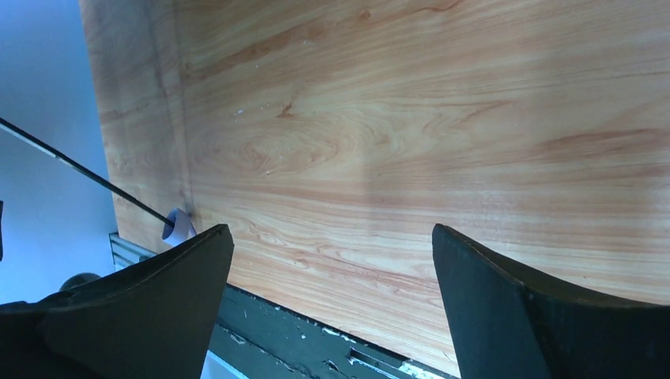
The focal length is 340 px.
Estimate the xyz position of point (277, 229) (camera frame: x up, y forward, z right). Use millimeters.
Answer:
(-44, 352, -56)

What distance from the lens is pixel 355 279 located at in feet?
0.952

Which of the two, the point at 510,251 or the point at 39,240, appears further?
the point at 39,240

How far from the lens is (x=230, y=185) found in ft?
1.313

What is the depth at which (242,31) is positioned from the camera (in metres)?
0.336

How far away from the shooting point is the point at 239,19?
337 mm

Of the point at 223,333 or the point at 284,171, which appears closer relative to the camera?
the point at 284,171

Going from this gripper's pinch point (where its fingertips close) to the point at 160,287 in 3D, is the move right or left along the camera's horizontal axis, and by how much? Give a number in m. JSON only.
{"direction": "left", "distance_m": 0.036}

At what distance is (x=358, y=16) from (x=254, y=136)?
0.161 meters

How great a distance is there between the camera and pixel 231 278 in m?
0.435

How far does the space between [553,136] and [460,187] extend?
0.192 feet

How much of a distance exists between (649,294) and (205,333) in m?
0.202

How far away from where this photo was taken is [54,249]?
704 mm

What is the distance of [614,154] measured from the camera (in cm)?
16.2

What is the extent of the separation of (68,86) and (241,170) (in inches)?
22.88

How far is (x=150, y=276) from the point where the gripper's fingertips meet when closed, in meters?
0.076

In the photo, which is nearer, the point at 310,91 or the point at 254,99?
the point at 310,91

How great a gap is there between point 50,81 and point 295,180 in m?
0.674

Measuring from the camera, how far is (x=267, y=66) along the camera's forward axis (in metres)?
0.320

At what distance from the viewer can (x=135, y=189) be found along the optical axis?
2.033ft

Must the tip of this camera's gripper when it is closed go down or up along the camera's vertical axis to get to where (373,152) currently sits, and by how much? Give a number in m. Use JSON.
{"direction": "up", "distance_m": 0.044}

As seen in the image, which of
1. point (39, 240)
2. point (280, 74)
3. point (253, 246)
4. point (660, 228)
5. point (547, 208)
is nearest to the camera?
point (660, 228)

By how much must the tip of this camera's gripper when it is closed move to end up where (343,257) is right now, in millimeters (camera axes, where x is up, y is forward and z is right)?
(-43, 146, 16)

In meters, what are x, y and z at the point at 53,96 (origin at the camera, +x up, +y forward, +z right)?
(0.185, 0.682, -0.566)

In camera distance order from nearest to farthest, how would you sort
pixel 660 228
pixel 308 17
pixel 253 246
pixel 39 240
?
pixel 660 228
pixel 308 17
pixel 253 246
pixel 39 240

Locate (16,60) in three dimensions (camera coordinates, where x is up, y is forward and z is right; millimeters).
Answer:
(242, 640, -600)
